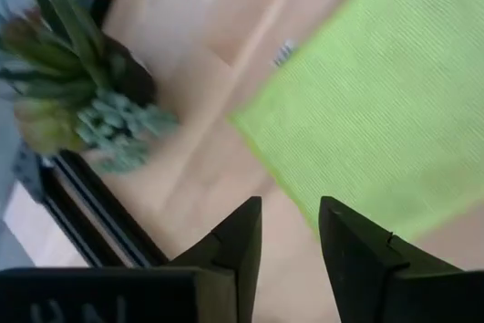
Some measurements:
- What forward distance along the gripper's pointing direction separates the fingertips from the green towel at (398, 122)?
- 0.096 m
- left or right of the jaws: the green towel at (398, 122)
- right
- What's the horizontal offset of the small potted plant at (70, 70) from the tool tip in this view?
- left 0.141 m
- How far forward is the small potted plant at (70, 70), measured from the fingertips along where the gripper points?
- 0.109 m
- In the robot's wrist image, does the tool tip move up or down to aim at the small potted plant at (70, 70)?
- up
